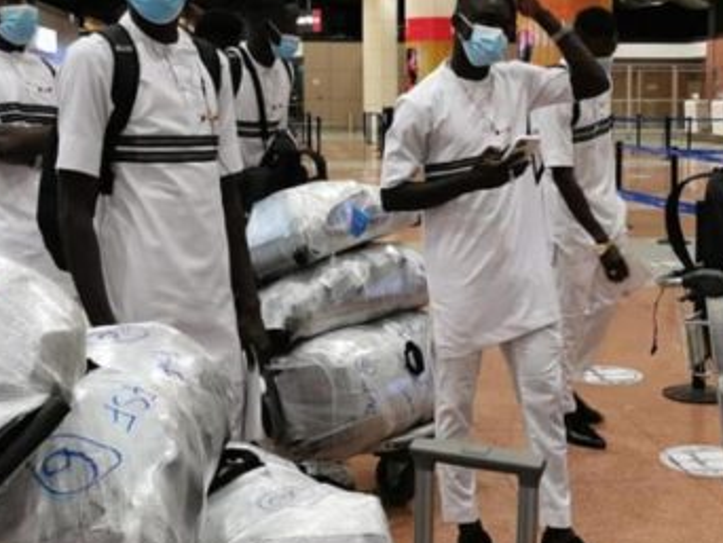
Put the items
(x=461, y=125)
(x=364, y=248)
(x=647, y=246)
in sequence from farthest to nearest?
(x=647, y=246), (x=364, y=248), (x=461, y=125)

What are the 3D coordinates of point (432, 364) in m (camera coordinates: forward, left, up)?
(3.77, -0.24, -0.31)

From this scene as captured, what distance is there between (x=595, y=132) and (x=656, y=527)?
183cm

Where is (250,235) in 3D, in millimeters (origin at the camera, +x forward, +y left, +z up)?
(3761, 370, 122)

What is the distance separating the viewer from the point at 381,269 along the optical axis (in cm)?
381

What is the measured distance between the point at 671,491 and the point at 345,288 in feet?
4.49

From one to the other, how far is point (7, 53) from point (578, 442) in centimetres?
265

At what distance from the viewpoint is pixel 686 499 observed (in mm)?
3839

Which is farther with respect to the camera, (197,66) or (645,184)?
(645,184)

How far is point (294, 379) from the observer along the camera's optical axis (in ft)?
11.5

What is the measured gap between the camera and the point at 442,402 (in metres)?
3.37

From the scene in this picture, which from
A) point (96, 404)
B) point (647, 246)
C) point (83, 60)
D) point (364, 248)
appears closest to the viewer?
point (96, 404)

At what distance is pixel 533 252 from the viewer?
3.28 meters

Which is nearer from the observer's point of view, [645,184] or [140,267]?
[140,267]

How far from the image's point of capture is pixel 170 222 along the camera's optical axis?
285 cm

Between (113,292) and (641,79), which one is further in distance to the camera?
(641,79)

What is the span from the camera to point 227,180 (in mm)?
3055

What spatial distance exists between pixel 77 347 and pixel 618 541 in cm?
237

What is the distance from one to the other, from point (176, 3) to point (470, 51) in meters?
0.89

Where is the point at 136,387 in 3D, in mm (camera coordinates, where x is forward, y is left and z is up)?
(1796, 355, -182)

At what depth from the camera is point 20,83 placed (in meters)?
3.99

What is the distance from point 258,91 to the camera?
5079 millimetres

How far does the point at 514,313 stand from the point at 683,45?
39975 mm
